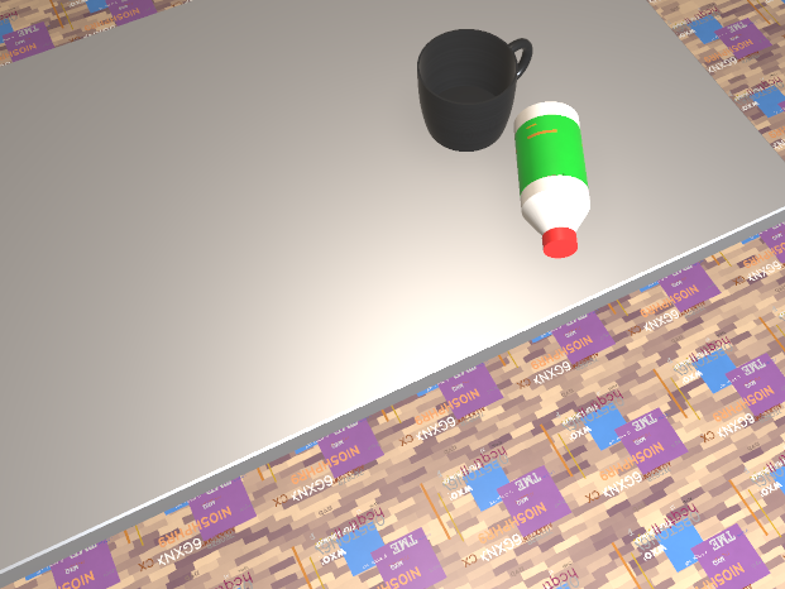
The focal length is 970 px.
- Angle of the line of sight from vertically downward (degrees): 30
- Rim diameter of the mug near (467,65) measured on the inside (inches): 3
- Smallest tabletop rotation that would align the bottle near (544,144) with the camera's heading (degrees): 4
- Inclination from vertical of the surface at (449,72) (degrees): 7
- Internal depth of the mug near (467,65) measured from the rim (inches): 3
